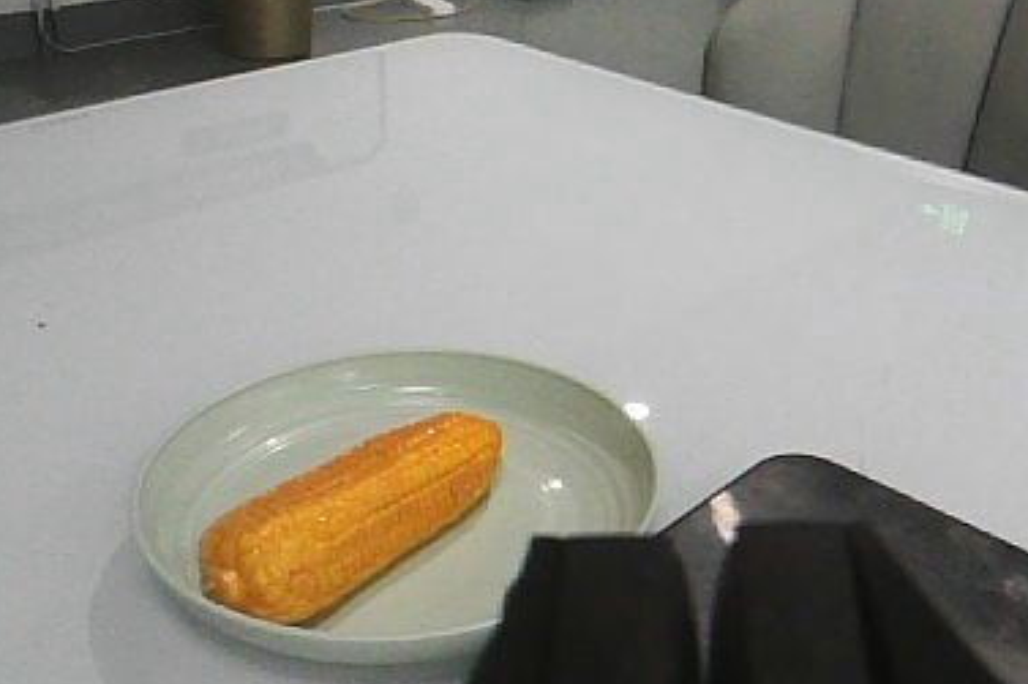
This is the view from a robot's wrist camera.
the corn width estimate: 1.7 inches
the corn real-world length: 4.8 inches
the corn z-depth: 18.5 inches
